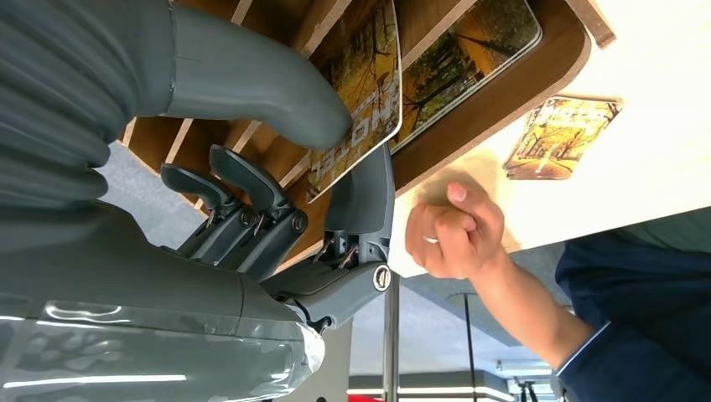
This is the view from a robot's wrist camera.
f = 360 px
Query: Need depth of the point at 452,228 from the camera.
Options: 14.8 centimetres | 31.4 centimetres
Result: 31.4 centimetres
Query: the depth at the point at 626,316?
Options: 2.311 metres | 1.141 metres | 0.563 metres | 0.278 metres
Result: 0.563 metres
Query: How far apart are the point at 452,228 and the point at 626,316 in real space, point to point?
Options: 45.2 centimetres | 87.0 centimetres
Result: 45.2 centimetres
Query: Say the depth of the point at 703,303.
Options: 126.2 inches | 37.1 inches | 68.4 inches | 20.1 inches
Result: 20.1 inches
